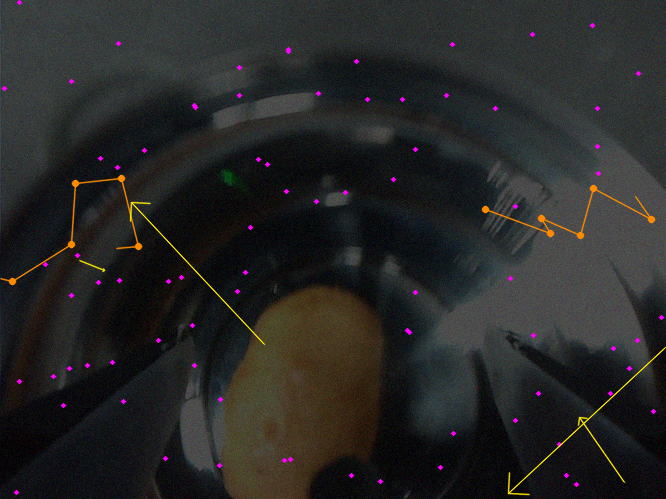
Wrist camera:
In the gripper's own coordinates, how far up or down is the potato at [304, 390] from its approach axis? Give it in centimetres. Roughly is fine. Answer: down: 3 cm
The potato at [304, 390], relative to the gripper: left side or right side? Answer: left
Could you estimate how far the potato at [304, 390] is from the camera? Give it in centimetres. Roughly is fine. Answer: around 16 cm
